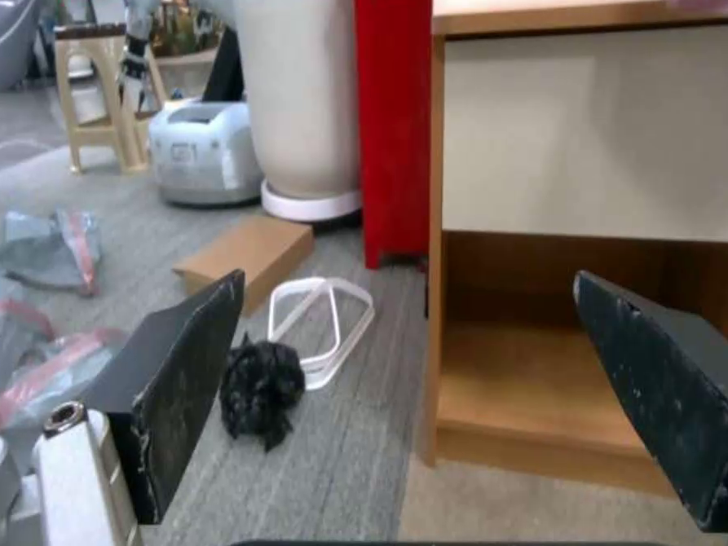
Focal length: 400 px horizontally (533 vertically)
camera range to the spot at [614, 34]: 13.2 inches
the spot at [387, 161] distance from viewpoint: 34.6 inches
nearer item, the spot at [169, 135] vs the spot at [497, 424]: the spot at [497, 424]
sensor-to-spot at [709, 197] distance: 14.2 inches
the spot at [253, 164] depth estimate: 50.3 inches
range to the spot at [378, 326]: 31.5 inches
